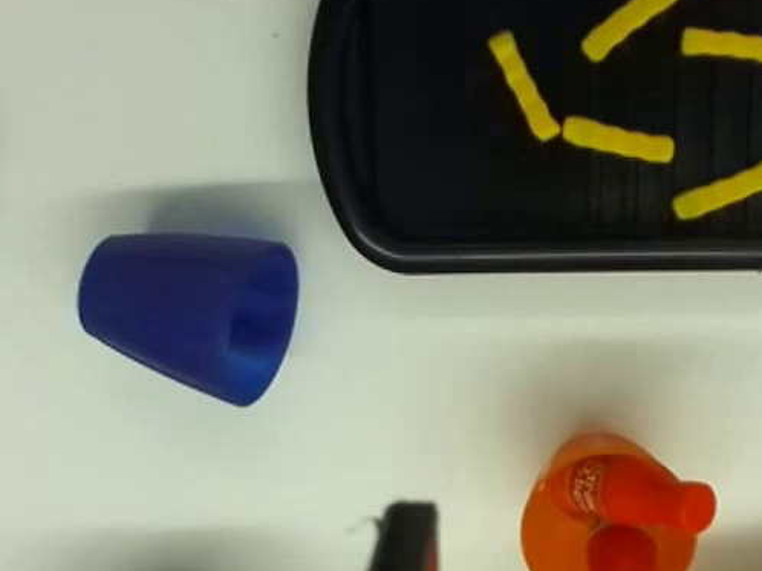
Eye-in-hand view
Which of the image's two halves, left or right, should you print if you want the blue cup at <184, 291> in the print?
left
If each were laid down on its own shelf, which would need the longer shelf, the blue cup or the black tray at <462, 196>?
the black tray
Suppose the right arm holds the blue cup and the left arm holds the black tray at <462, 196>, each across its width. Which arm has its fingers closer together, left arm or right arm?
right arm
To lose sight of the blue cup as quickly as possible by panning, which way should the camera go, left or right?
right
